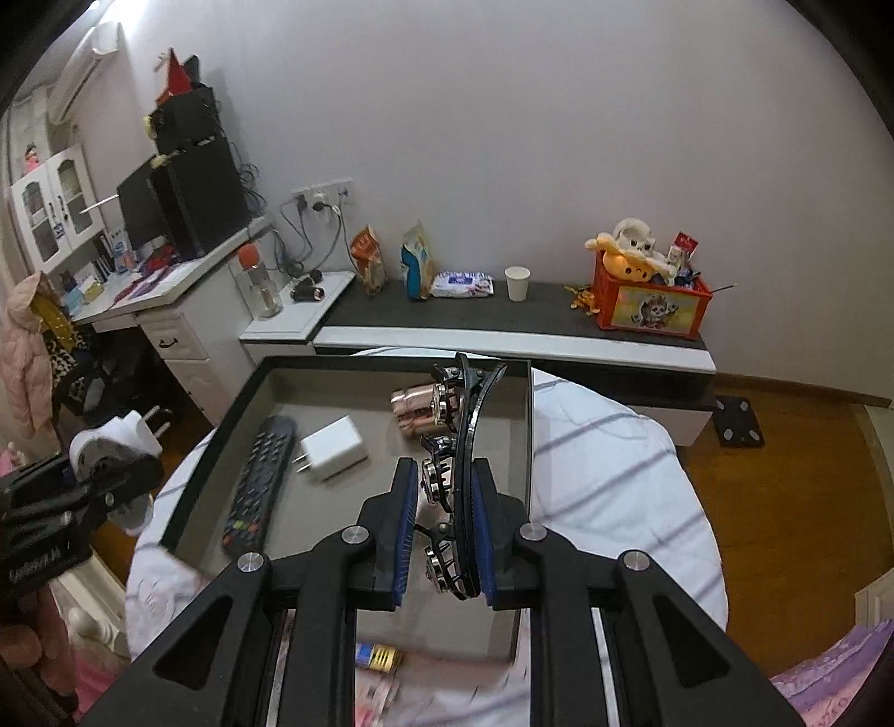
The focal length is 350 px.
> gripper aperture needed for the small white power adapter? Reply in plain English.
Edge to edge, the small white power adapter spans 4.2 centimetres.
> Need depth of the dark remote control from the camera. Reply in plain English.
The camera sees the dark remote control at a depth of 27.5 centimetres.
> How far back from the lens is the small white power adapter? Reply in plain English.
From the viewpoint of this photo, the small white power adapter is 28.3 centimetres away.
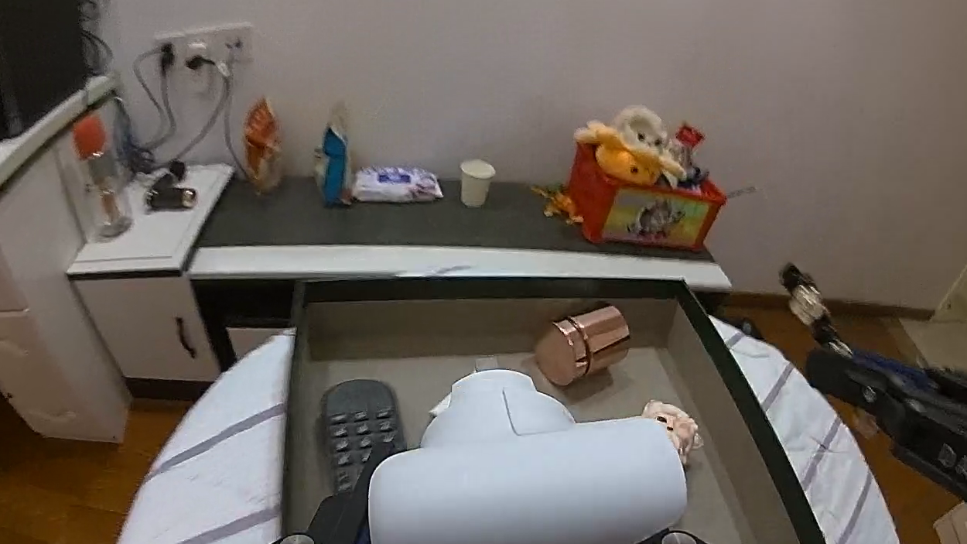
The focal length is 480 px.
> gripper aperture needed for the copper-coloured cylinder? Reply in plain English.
Edge to edge, the copper-coloured cylinder spans 4.4 centimetres.
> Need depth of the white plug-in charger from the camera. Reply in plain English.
The camera sees the white plug-in charger at a depth of 7.6 centimetres.
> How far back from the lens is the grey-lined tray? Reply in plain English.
From the viewpoint of this photo, the grey-lined tray is 27.4 centimetres away.
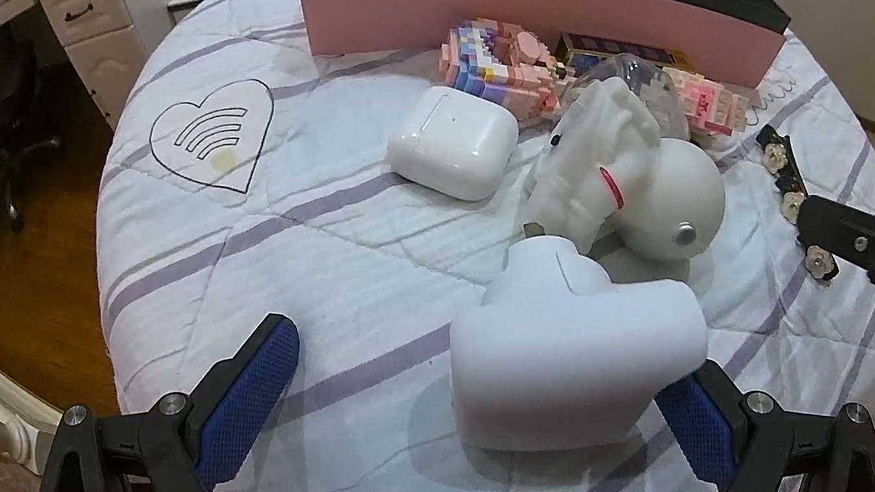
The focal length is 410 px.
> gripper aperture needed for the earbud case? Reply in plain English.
Edge to edge, the earbud case spans 4.1 centimetres.
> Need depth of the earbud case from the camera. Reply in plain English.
The camera sees the earbud case at a depth of 13.9 centimetres.
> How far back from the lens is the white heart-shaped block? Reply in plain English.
From the viewpoint of this photo, the white heart-shaped block is 7.5 centimetres away.
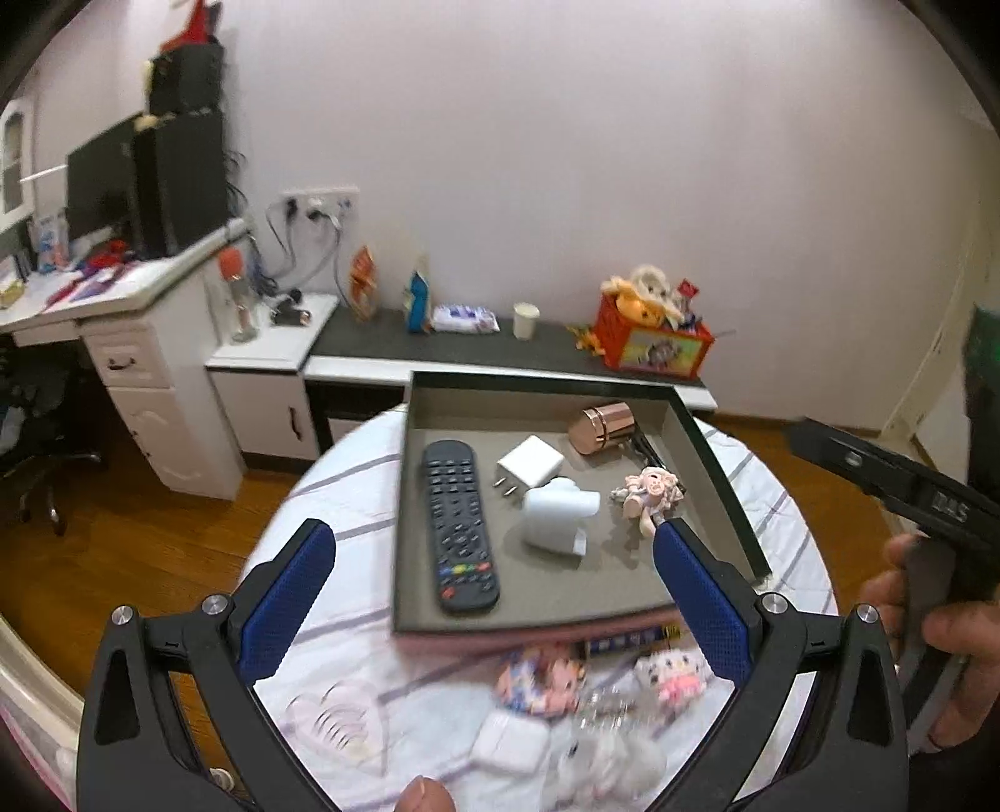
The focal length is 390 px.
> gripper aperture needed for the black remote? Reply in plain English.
Edge to edge, the black remote spans 4.4 centimetres.
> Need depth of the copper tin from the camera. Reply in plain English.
The camera sees the copper tin at a depth of 35.3 centimetres.
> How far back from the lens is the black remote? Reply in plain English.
From the viewpoint of this photo, the black remote is 28.7 centimetres away.
